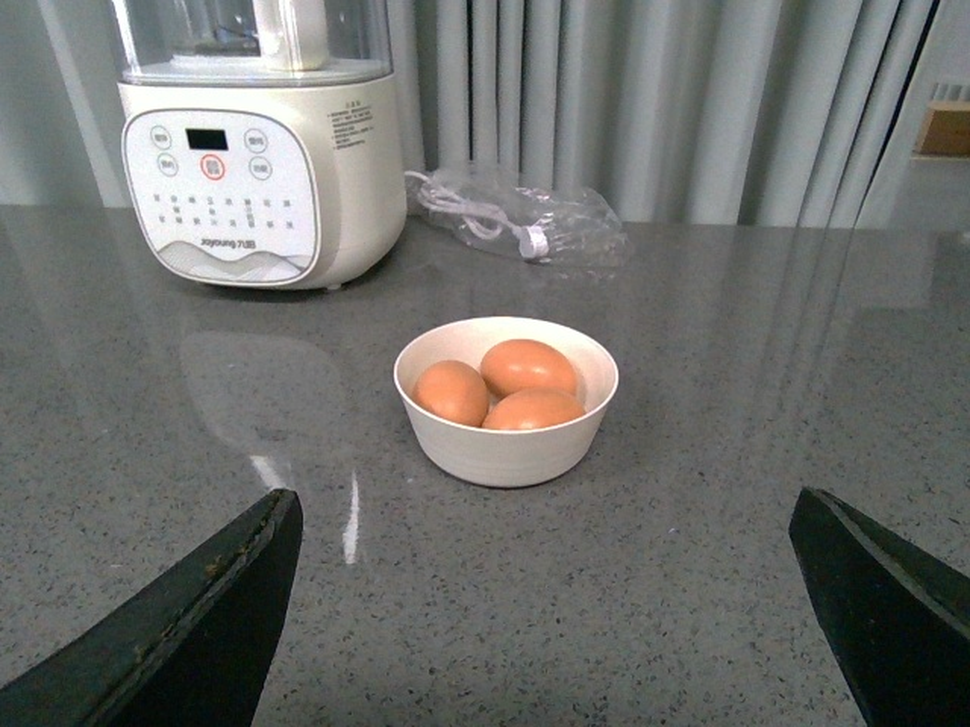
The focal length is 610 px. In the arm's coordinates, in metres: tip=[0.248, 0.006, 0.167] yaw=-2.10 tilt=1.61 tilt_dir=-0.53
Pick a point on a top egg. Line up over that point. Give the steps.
Top egg: at (529, 365)
Where the gripper would land: below the picture
Offset right in the picture ≈ 0.013 m
Offset up in the picture ≈ 0.225 m
Picture right, in the arm's axes = (cos(yaw), sin(yaw)) = (cos(-2.10), sin(-2.10)) = (-0.505, -0.863)
Picture up, in the arm's axes = (-sin(yaw), cos(yaw)) = (0.863, -0.505)
Move = offset right × picture right + offset up × picture up = 0.013 × (-0.505, -0.863) + 0.225 × (0.863, -0.505) = (0.188, -0.125) m
New position = tip + move = (0.248, 0.006) + (0.188, -0.125) = (0.436, -0.119) m
Distance to move = √(0.188² + (-0.125)²) = 0.226 m
Already lined up (within 0.02 m)? 0.226 ≥ 0.02, so no
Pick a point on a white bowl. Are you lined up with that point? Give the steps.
White bowl: at (508, 453)
Where the gripper would land: below the picture
Offset right in the picture ≈ 0.000 m
Offset up in the picture ≈ 0.155 m
Picture right, in the arm's axes = (cos(yaw), sin(yaw)) = (cos(-2.10), sin(-2.10)) = (-0.505, -0.863)
Picture up, in the arm's axes = (-sin(yaw), cos(yaw)) = (0.863, -0.505)
Move = offset right × picture right + offset up × picture up = 0.000 × (-0.505, -0.863) + 0.155 × (0.863, -0.505) = (0.134, -0.078) m
New position = tip + move = (0.248, 0.006) + (0.134, -0.078) = (0.382, -0.072) m
Distance to move = √(0.134² + (-0.078)²) = 0.155 m
Lined up (within 0.02 m)? 0.155 ≥ 0.02, so no
